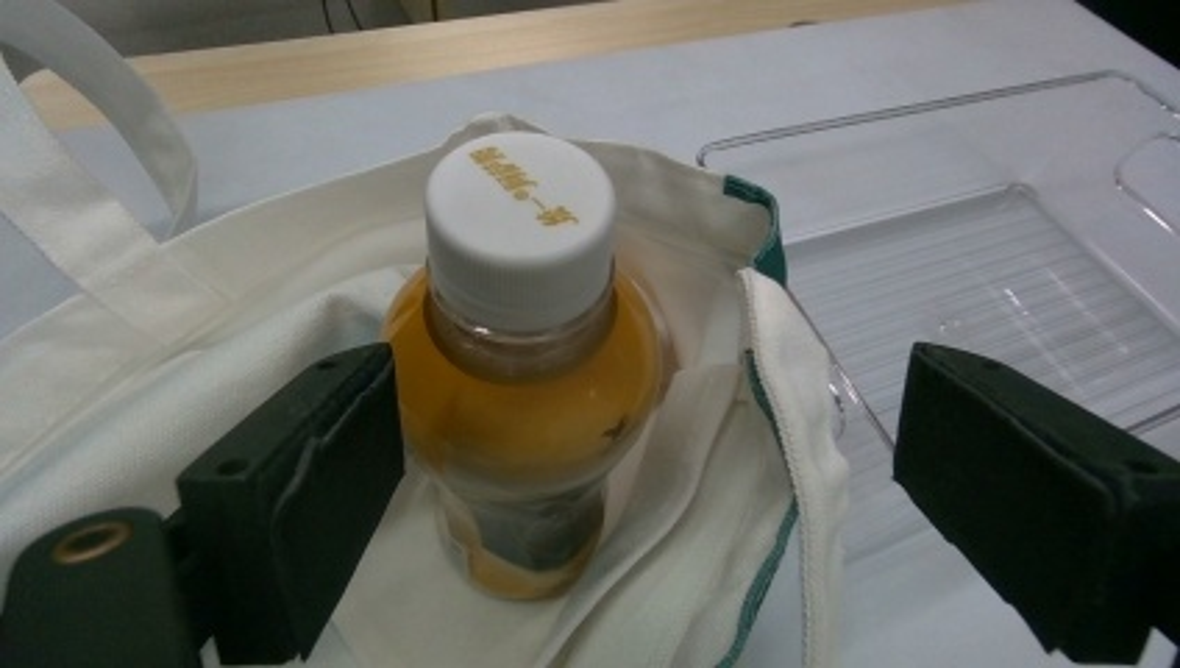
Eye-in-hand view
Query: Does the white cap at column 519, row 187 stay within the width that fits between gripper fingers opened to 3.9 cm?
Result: Yep.
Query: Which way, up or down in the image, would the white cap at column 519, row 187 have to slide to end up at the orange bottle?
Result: Down.
